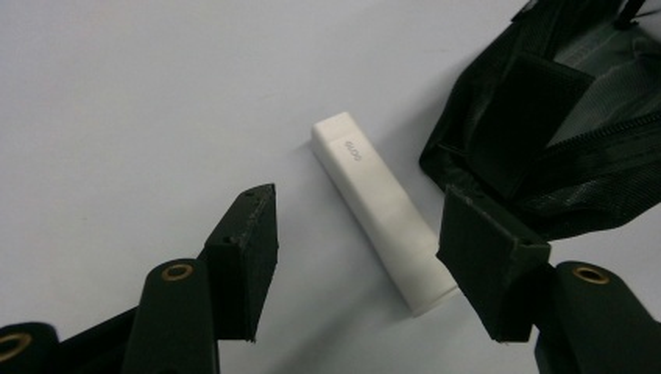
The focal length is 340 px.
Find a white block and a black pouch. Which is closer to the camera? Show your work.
White block: pixel (382, 211), depth: about 13.3 cm
Black pouch: pixel (546, 117), depth: about 9.2 cm
Compare the depths: 9.2 < 13.3
Closer to the camera: black pouch
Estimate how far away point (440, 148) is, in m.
0.149
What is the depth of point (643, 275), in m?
0.149
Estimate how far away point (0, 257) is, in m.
0.139
